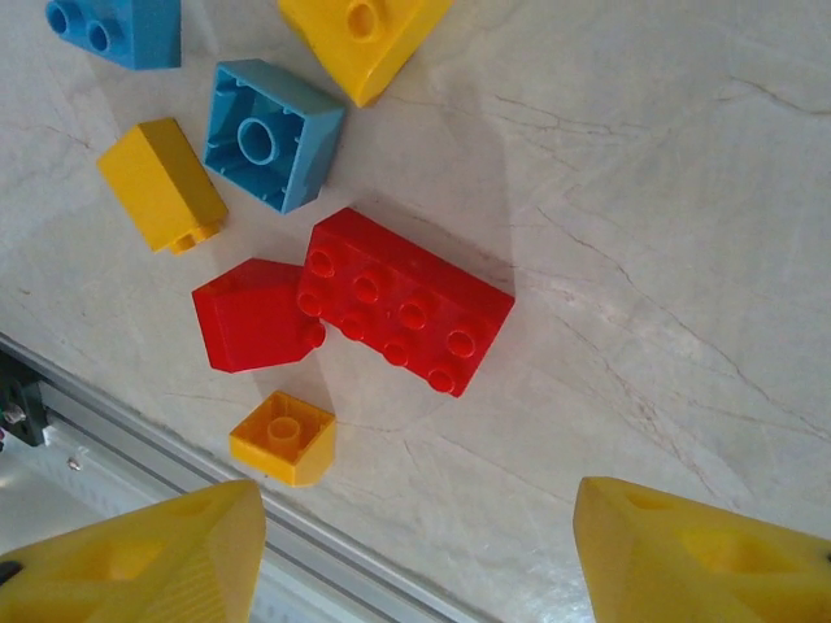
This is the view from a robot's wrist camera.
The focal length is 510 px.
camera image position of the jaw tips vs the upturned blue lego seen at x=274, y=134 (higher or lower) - Lower
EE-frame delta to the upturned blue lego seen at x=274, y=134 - Left: 40mm, up: 54mm, forward: 83mm
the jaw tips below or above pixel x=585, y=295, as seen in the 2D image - Below
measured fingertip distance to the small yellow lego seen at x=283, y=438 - 132mm
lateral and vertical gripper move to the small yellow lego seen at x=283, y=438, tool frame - Left: 54mm, down: 68mm
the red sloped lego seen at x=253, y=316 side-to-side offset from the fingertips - Left: 55mm
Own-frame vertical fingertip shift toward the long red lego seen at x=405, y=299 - Up
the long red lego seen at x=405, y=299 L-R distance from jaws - Left: 3mm
